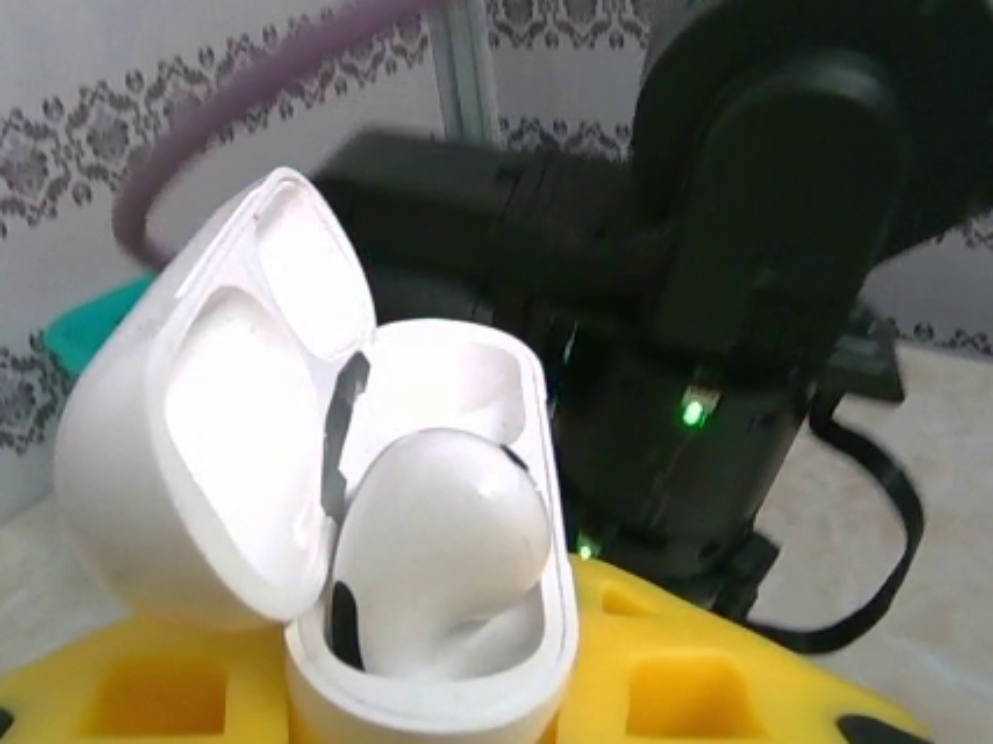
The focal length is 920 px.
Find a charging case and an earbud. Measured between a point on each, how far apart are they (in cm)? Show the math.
Charging case: at (194, 419), depth ≈ 6.2 cm
Earbud: at (447, 531), depth ≈ 6.3 cm
Gap across the image ≈ 1.9 cm
Depth gap = 6.3 − 6.2 = 0.1 cm
Total distance = √(gap across the image² + depth gap²) = √(1.9² + 0.1²) = 1.9 cm
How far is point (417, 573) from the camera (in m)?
0.064
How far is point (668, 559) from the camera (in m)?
0.223
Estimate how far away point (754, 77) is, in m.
0.151
